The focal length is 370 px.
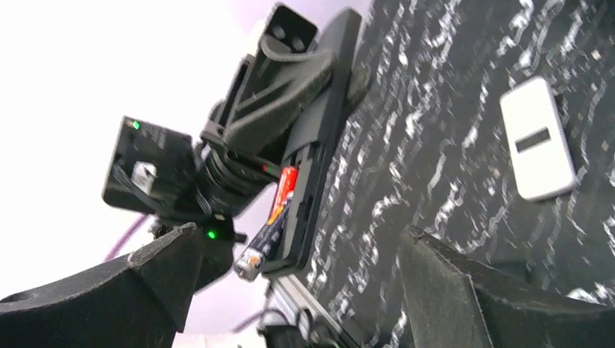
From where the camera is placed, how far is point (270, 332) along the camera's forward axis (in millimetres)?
531

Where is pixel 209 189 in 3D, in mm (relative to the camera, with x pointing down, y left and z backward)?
(13, 80, -307)

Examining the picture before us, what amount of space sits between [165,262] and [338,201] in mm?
618

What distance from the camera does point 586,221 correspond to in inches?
13.44

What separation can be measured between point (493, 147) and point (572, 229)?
0.447 feet

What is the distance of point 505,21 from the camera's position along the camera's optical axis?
1.611 ft

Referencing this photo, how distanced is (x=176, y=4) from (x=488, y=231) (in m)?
0.631

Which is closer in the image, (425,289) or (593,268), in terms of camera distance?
(425,289)

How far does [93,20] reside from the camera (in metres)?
0.634

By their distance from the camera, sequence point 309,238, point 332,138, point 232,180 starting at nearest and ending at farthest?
point 309,238, point 332,138, point 232,180

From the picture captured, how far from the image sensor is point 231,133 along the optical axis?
0.692 feet

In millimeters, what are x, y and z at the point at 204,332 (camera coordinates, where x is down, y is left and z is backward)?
(354, 230, -825)

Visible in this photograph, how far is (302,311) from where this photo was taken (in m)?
0.706

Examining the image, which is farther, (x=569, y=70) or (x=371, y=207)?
(x=371, y=207)

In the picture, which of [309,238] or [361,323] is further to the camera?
[361,323]

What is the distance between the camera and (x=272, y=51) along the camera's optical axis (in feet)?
0.803

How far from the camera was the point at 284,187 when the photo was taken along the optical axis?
167 mm

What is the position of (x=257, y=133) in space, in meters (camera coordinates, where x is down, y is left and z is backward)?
(-0.022, 0.027, -0.208)

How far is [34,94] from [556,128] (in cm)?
74.5

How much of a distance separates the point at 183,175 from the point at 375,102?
47.9cm

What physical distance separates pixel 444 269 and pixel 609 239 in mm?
329

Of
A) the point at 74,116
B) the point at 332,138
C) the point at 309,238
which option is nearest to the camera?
the point at 309,238

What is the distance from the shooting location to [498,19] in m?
0.501
